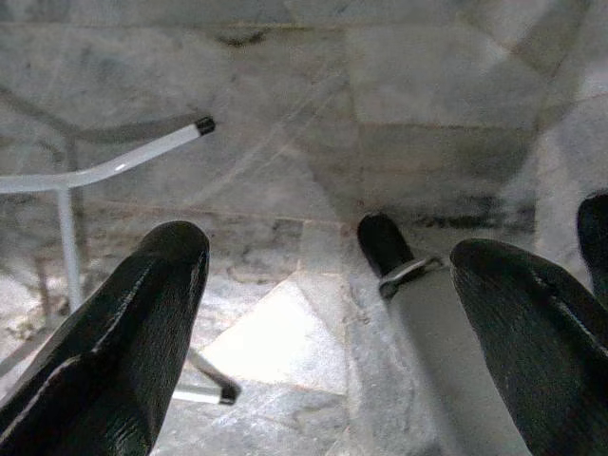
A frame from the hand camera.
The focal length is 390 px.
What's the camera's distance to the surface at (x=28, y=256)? 75.0 cm.
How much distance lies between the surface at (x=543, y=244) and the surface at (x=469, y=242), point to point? 61.1 cm.
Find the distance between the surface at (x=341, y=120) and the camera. 62.7 cm.
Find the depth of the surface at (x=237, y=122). 65.1 cm.
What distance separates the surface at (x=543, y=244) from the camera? 61.1 cm.
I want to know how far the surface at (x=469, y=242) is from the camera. 9.9 cm.
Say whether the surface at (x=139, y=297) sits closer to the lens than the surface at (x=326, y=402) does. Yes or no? Yes.
